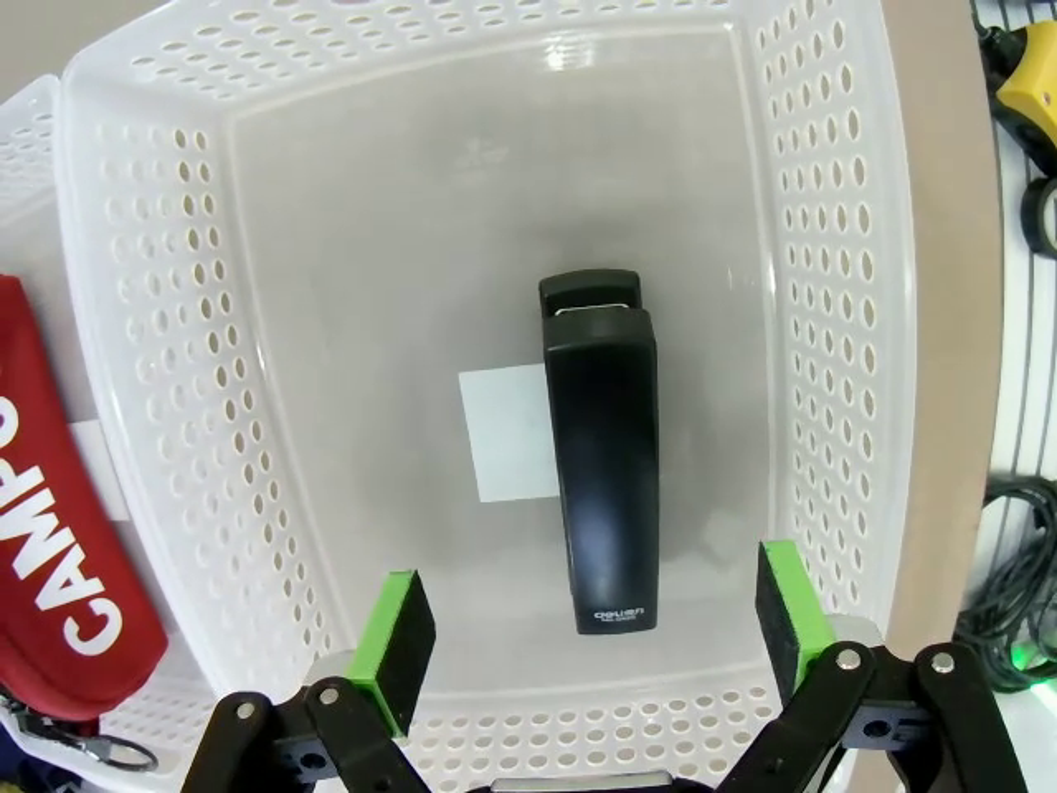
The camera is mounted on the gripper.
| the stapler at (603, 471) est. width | 3 centimetres |
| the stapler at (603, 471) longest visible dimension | 12 centimetres |
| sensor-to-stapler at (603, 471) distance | 16 centimetres |
